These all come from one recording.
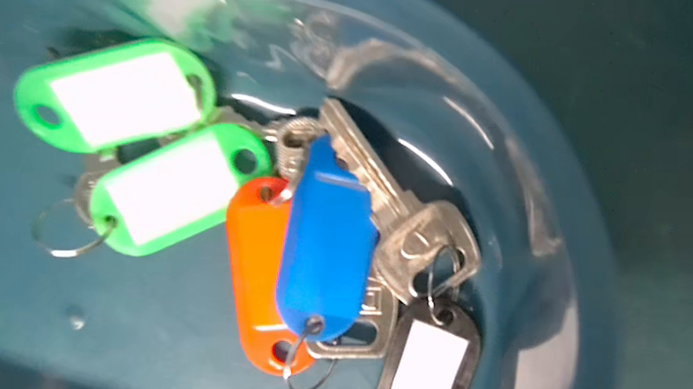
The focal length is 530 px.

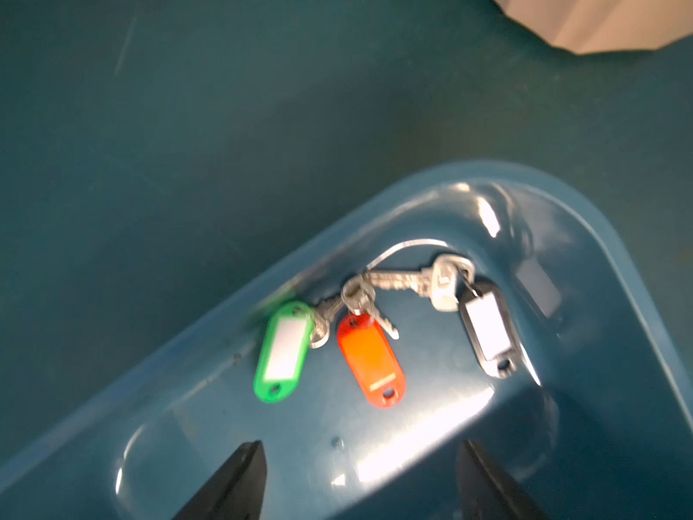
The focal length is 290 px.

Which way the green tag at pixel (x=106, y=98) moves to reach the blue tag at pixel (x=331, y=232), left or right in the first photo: right.
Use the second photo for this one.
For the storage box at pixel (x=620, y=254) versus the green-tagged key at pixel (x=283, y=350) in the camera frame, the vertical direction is up.
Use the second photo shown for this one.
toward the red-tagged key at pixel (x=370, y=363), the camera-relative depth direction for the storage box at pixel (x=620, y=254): farther
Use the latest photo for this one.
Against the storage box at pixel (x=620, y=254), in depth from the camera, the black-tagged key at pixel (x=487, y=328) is farther.
